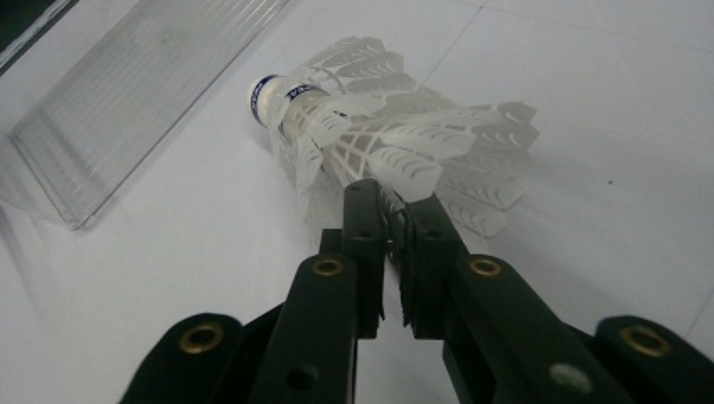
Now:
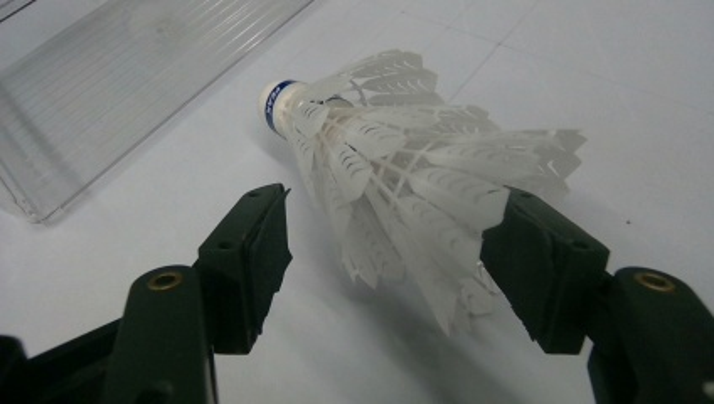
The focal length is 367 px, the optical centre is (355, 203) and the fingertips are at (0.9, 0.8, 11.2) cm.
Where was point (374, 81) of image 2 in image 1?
[347, 68]
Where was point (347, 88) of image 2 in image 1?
[323, 77]
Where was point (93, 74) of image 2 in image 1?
[112, 91]
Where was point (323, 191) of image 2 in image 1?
[296, 179]
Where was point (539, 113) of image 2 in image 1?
[521, 76]
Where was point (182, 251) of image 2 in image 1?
[193, 246]
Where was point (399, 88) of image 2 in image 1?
[371, 72]
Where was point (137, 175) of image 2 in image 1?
[152, 180]
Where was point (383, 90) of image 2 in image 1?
[356, 75]
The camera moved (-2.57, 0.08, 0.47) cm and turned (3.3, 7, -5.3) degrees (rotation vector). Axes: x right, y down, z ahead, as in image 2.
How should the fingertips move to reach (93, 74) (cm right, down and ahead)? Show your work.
Same point in image 1: (112, 91)
Lens distortion: small
Corrected for the turn = (112, 91) rotated by (-3.3, -7, 5.3) degrees = (59, 79)
Disparity in x = 59 − 93 = -34 px
Pixels from centre = 59 − 355 = -296 px
Depth = (focal length × move right − pixels from centre × move ahead) ÷ disparity = (367 × (-2.57) − (-296) × 0.47) ÷ (-34) = (-943.19 − (-139.12)) ÷ (-34) = -804.07 ÷ (-34) = 23.6 cm
Right of the camera ≈ -17.1 cm
Down from the camera ≈ -8.4 cm
Offset = (right, down, depth) − fingertips = (-17.1, -8.4, 23.6) − (0.9, 0.8, 11.2) = (-18.0, -9.2, 12.4) cm
Between the fingers? no
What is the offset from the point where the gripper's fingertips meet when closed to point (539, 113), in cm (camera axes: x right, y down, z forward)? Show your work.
Same point in image 1: (521, 76)
Lens distortion: small
Corrected for the turn = (521, 76) rotated by (-3.3, -7, 5.3) degrees = (477, 117)
Disparity in x = 477 − 539 = -62 px
Pixels from centre = 477 − 355 = 122 px
Depth = (focal length × move right − pixels from centre × move ahead) ÷ disparity = (367 × (-2.57) − 122 × 0.47) ÷ (-62) = (-943.19 − 57.34) ÷ (-62) = -1000.53 ÷ (-62) = 16.1 cm
Right of the camera = (x − centre x) × depth ÷ focal length = (539 − 355) × 16.1 ÷ 367 = 8.1 cm
Down from the camera = (y − centre y) × depth ÷ focal length = (113 − 203) × 16.1 ÷ 367 = -3.9 cm
Offset = (right, down, depth) − fingertips = (8.1, -3.9, 16.1) − (0.9, 0.8, 11.2) = (7.2, -4.7, 4.9) cm
Between the fingers? no
